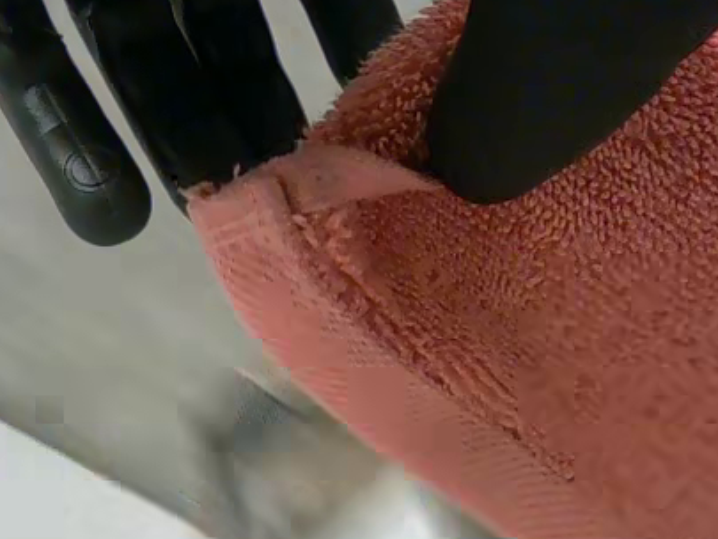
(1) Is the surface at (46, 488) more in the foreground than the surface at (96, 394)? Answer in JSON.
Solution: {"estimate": true}
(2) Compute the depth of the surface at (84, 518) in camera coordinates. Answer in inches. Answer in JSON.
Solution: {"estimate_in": 20.3}
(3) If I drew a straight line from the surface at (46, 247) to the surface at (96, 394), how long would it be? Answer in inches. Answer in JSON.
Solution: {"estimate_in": 5.5}
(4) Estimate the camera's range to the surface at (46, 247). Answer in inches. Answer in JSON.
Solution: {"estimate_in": 21.8}
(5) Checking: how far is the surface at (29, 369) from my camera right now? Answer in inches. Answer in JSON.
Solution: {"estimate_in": 22.6}
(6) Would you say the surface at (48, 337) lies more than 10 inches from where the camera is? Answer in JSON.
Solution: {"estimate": true}
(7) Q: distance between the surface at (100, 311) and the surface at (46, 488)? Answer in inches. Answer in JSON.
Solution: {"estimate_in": 5.8}
